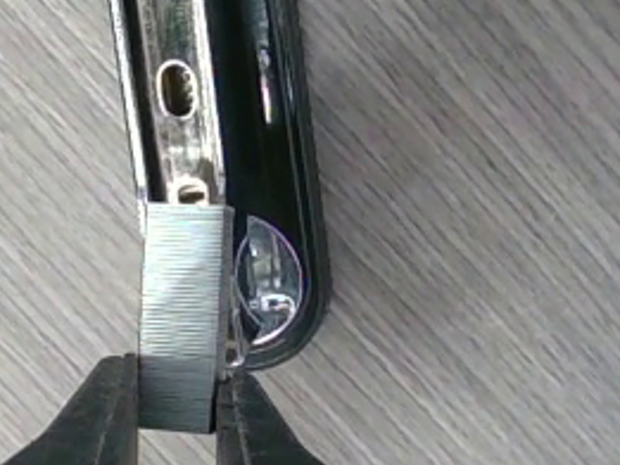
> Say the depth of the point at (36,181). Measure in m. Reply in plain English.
The z-distance from the camera to the point at (36,181) is 0.19 meters.
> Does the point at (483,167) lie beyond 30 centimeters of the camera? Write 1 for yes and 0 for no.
0
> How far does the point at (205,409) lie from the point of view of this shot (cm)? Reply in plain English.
The z-distance from the camera to the point at (205,409) is 14 centimeters.
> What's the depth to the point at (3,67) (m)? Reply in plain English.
From the lens, the point at (3,67) is about 0.19 meters away.
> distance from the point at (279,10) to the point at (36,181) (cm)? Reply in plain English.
The straight-line distance between the point at (279,10) and the point at (36,181) is 7 centimeters.
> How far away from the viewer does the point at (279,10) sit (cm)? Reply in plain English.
The estimated depth of the point at (279,10) from the camera is 17 centimeters.
